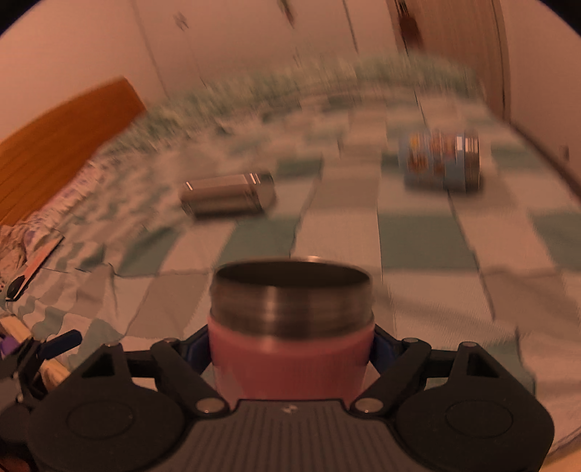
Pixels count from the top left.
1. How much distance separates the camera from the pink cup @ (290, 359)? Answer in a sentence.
Relative to the camera, the pink cup @ (290, 359) sits at a depth of 3.7 in.
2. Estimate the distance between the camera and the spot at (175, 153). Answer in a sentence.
In this image, the depth of the spot at (175, 153) is roughly 33.8 in.
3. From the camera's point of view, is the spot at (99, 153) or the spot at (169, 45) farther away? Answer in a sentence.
Given the spot at (169, 45) and the spot at (99, 153), the farther one from the lens is the spot at (169, 45).
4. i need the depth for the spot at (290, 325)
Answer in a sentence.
The spot at (290, 325) lies at roughly 3.7 in from the camera.
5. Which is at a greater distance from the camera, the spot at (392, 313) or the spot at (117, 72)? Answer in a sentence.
Depth comparison of the spot at (392, 313) and the spot at (117, 72): the farther is the spot at (117, 72).
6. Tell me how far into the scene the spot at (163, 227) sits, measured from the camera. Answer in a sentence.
The depth of the spot at (163, 227) is 16.8 in.
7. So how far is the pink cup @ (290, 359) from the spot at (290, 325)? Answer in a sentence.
Measured point to point, the pink cup @ (290, 359) and the spot at (290, 325) are 0.5 in apart.
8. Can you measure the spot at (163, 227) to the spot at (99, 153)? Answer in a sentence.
The Euclidean distance from the spot at (163, 227) to the spot at (99, 153) measures 47.4 in.
